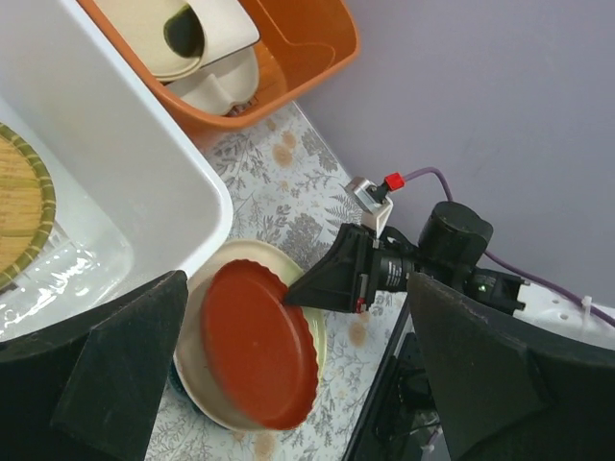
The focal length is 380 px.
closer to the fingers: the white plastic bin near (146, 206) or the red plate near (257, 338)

the white plastic bin

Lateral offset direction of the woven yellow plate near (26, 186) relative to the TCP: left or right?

left

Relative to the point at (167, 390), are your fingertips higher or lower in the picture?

higher

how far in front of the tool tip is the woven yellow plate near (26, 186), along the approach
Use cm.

about 14.6 centimetres

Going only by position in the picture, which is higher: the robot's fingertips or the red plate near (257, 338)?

the robot's fingertips

